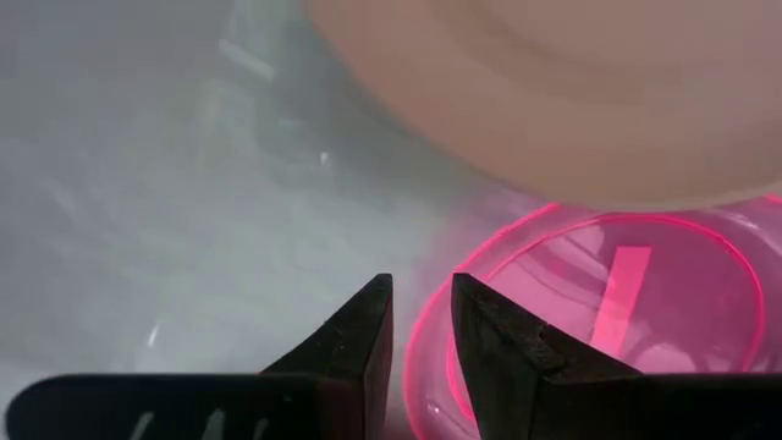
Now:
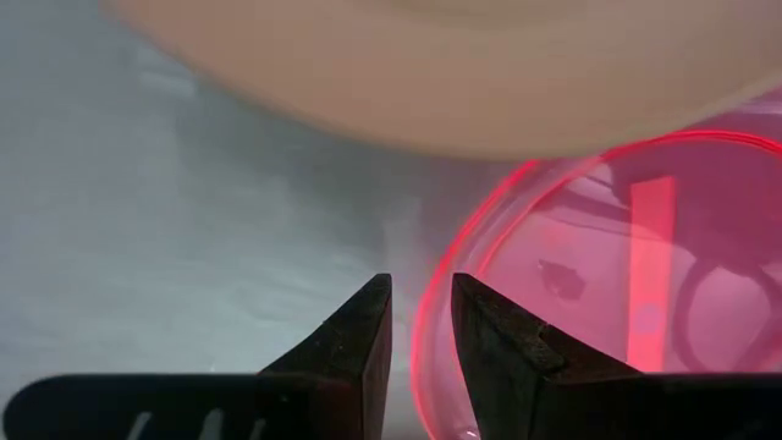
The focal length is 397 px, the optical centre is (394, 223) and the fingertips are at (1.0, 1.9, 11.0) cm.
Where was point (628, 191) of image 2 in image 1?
[613, 252]
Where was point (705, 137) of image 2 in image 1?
[683, 225]
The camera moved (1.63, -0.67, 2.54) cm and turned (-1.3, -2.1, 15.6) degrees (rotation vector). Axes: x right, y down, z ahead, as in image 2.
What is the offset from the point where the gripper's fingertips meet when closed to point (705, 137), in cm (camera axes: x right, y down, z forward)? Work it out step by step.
In image 1: (683, 225)
Lens distortion: small
Without the rotation = (683, 225) rotated by (1.3, 2.1, -15.6) degrees = (695, 134)
Parallax in x = 695 − 705 = -10 px
Pixels from centre = 695 − 394 = 301 px
Depth = (focal length × move right − pixels from centre × move ahead) ÷ parallax = (397 × 1.63 − 301 × 2.54) ÷ (-10) = (647.11 − 764.54) ÷ (-10) = -117.43 ÷ (-10) = 11.7 cm
Right of the camera ≈ 9.3 cm
Down from the camera ≈ -2.6 cm
Offset = (right, down, depth) − fingertips = (9.3, -2.6, 11.7) − (1.0, 1.9, 11.0) = (8.3, -4.5, 0.7) cm
Between the fingers? no
